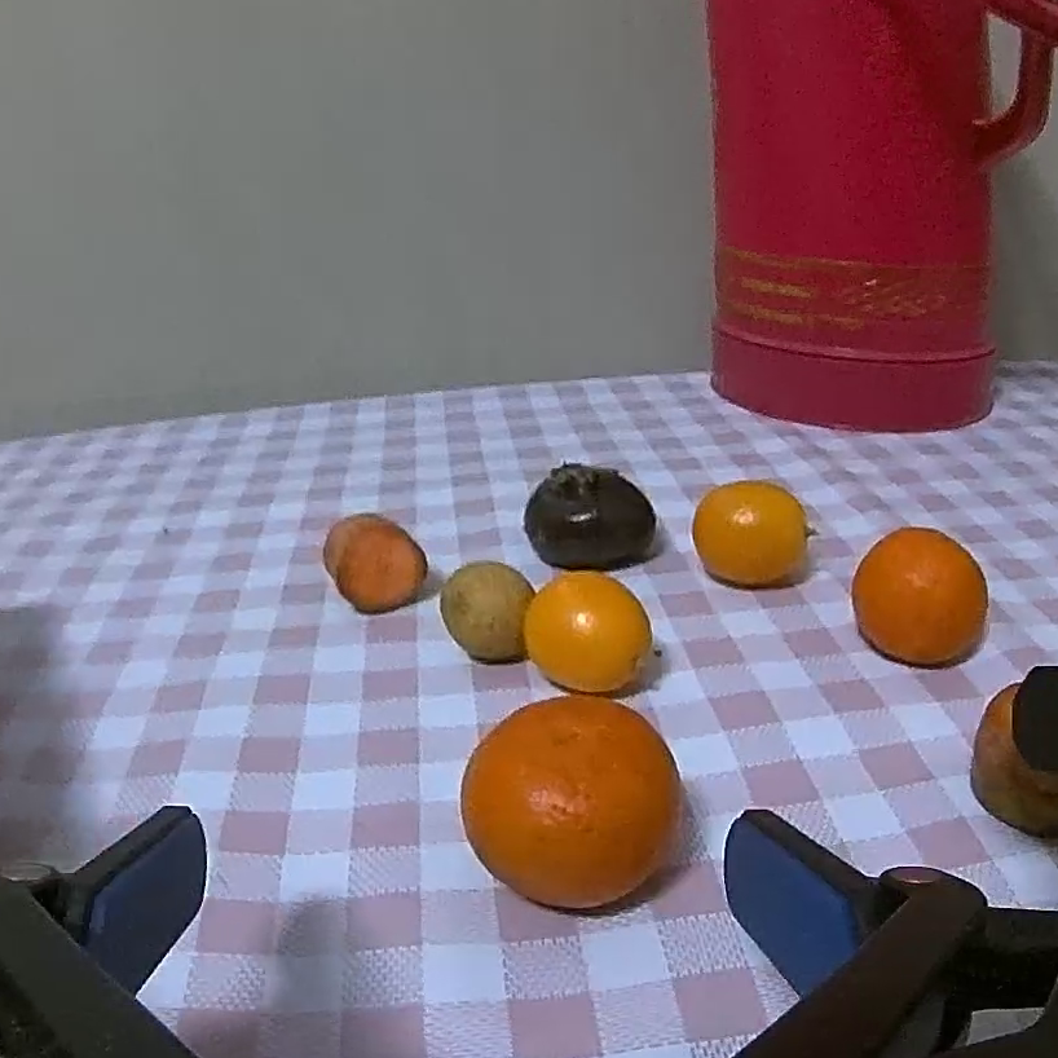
Input: closer to camera: the large orange @ 571,796 or the round orange fruit @ 922,598?
[a] the round orange fruit
[b] the large orange
Output: b
Input: How wide is the large orange @ 571,796, for grasping purposes?
[a] 0.041 m
[b] 0.089 m
Output: a
Input: What's the distance between the round orange fruit @ 922,598 and the large orange @ 571,796?
[a] 0.125 m
[b] 0.087 m
[c] 0.042 m
[d] 0.061 m
Output: a
